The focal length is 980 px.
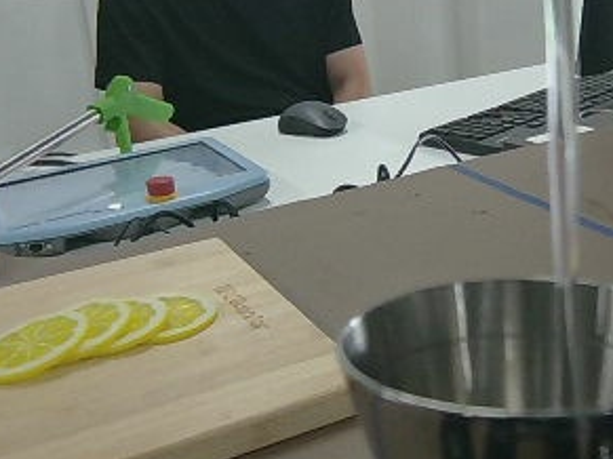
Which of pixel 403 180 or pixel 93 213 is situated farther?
pixel 93 213

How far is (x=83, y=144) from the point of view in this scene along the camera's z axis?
1246 mm

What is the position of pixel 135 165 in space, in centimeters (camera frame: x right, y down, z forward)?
(-20.0, -7.7, 120.3)

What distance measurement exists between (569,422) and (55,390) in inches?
16.36

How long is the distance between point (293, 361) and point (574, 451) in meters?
0.388

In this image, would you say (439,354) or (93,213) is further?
(93,213)

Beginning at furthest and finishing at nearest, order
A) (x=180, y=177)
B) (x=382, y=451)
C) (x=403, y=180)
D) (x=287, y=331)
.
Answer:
(x=180, y=177) > (x=403, y=180) > (x=287, y=331) > (x=382, y=451)

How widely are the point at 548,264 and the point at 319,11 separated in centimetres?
127.9

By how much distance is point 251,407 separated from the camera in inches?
17.99

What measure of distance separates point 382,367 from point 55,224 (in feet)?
3.019

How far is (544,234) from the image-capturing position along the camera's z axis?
662mm

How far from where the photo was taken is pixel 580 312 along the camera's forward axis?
0.479 ft

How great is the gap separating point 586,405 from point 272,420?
0.316m

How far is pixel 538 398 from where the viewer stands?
0.498ft

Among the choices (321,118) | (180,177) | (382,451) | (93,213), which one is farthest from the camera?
(321,118)

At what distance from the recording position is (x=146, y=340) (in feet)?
1.734

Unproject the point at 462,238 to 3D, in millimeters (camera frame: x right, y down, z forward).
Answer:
(107, 7, 671)

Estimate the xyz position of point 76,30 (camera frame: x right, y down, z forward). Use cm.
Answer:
(-57.1, -50.3, 255.1)

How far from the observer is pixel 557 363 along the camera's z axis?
0.150m

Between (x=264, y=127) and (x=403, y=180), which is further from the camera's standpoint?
(x=264, y=127)

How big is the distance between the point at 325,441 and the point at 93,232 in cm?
62.6

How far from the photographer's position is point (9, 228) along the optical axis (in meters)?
1.035

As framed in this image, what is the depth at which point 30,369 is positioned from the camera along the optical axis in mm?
506
